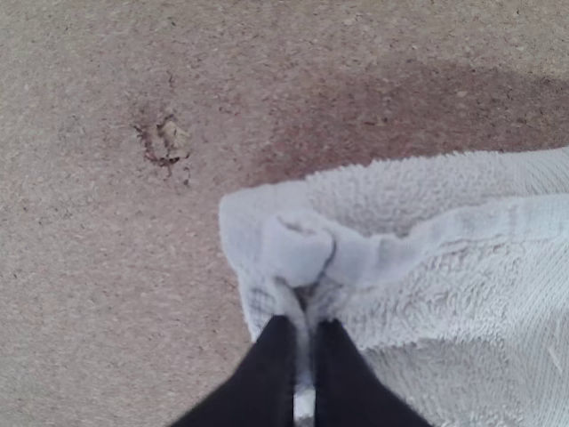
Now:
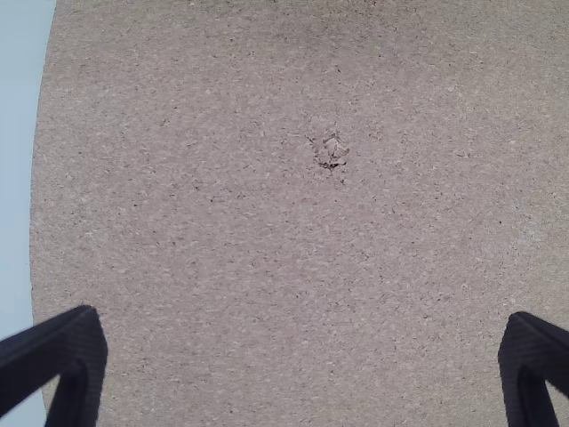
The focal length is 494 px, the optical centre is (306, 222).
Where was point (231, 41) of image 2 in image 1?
[49, 17]
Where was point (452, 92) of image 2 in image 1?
[352, 25]
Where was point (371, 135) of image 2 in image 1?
[222, 110]
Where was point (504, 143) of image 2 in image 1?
[447, 97]
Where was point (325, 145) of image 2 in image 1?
[161, 132]
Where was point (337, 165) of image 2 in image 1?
[178, 159]
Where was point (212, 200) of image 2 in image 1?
[40, 222]
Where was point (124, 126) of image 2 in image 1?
out of view
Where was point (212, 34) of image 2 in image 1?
[31, 14]
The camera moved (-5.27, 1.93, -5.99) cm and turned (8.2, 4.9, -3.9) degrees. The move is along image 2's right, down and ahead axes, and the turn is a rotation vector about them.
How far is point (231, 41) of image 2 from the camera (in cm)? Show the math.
In image 1: (49, 17)
Lens distortion: too large to triangulate
Estimated depth ≈ 17.3 cm
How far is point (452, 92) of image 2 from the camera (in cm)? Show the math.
In image 1: (352, 25)
Lens distortion: too large to triangulate
Estimated depth ≈ 17.9 cm
